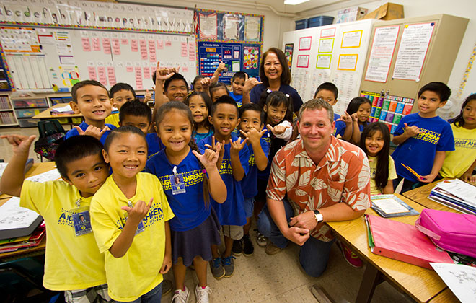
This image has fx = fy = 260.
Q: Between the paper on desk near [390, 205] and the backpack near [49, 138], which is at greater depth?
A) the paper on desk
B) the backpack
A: B
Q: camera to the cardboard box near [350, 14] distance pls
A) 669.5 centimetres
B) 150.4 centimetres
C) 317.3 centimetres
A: C
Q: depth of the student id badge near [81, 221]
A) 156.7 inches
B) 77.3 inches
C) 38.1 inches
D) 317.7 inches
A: C
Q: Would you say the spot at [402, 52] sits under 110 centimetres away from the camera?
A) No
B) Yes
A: A
